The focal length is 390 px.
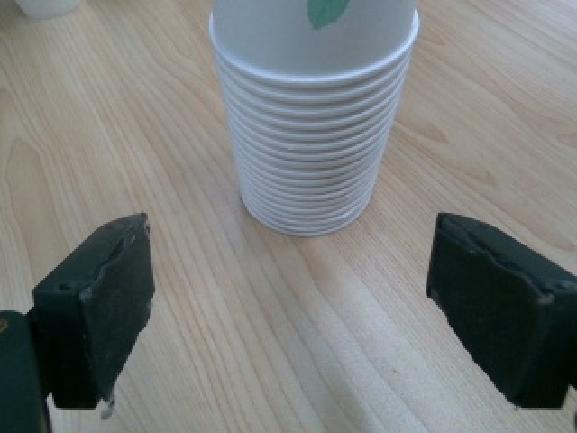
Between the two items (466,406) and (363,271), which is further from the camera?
(363,271)

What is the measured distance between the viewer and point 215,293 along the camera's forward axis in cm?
18.4

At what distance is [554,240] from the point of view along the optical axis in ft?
0.65

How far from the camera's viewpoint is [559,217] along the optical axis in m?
0.20

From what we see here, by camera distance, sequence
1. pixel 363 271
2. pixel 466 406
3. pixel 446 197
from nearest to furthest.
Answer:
pixel 466 406
pixel 363 271
pixel 446 197

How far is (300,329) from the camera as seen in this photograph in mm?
175

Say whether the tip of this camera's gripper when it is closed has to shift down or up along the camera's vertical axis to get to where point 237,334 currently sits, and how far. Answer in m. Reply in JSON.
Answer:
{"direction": "down", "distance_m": 0.046}

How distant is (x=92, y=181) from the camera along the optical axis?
221mm

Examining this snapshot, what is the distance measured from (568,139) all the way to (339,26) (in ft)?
0.62

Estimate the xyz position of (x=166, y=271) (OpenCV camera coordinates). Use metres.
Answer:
(-0.060, 0.027, 0.190)

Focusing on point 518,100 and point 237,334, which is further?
point 518,100

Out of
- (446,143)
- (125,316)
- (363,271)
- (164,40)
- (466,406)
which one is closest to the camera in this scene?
(125,316)

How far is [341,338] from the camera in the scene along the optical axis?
17.2 centimetres

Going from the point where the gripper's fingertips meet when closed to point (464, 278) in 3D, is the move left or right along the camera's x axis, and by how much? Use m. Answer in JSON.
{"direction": "right", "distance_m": 0.037}

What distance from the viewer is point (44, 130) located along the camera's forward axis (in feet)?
0.80

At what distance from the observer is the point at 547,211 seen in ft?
0.68

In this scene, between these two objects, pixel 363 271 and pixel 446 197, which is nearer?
pixel 363 271

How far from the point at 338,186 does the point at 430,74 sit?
0.14 meters

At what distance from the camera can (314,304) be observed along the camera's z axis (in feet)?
0.59

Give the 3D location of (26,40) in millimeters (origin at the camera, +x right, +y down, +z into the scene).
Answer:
(-212, -143, 300)

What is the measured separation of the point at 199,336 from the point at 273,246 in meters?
0.06

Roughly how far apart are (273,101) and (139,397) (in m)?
0.13

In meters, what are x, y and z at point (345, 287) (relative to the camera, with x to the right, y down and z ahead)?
(0.026, 0.033, 0.185)

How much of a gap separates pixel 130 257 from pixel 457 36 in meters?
0.29

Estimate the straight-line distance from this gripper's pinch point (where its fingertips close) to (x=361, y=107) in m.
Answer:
0.05

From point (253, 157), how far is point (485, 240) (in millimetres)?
100

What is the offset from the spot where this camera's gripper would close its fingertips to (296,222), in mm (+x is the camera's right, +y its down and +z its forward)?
(3, -3, 76)
